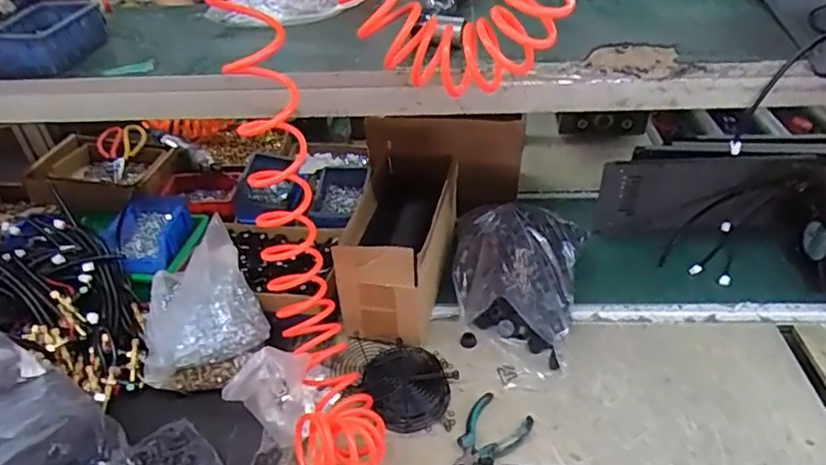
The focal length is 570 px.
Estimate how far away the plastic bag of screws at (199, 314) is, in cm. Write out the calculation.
Edge pixels: (214, 216), (213, 389)
Actual size ≈ 24.5 cm
Size in the image = √((214 - 213)² + (389 - 216)²) = 173 px
Distance from the camera = focal length × actual size / size in the image = 570 × 24.5 / 173 = 80.7 cm
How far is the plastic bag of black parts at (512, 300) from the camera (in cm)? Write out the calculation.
Edge pixels: (523, 202), (523, 371)
Actual size ≈ 25.7 cm
Size in the image = 371 - 202 = 169 px
Distance from the camera = focal length × actual size / size in the image = 570 × 25.7 / 169 = 86.7 cm
